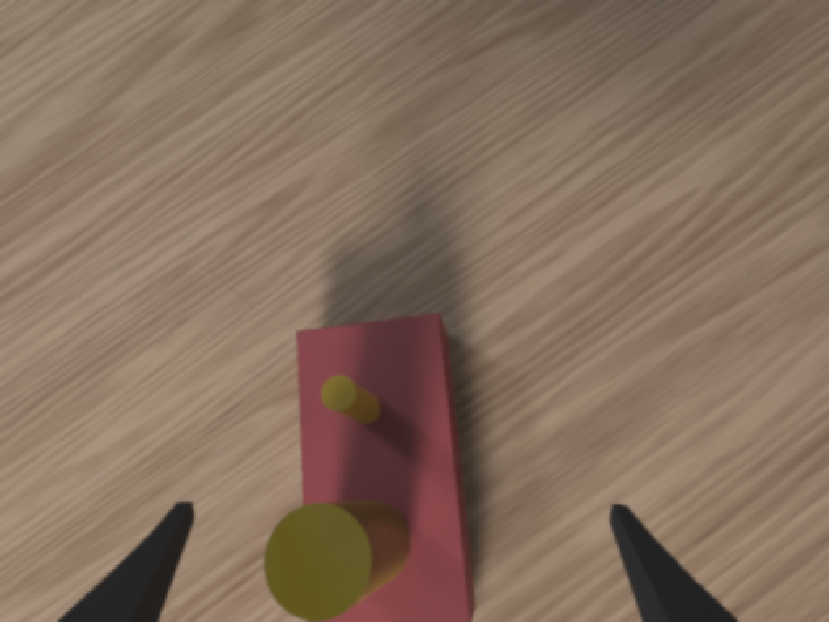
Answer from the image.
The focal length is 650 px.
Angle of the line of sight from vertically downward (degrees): 18°
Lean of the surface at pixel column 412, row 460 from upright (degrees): 90°
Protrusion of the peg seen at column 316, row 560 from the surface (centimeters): 6.0 centimeters
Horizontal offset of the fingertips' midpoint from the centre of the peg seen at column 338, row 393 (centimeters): 4.0 centimeters
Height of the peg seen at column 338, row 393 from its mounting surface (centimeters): 3.6 centimeters
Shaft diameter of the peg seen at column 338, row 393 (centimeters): 1.0 centimeters
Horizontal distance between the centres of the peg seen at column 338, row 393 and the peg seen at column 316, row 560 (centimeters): 4.2 centimeters
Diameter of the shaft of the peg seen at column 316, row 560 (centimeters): 2.5 centimeters
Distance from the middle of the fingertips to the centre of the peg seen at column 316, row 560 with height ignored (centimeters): 2.6 centimeters
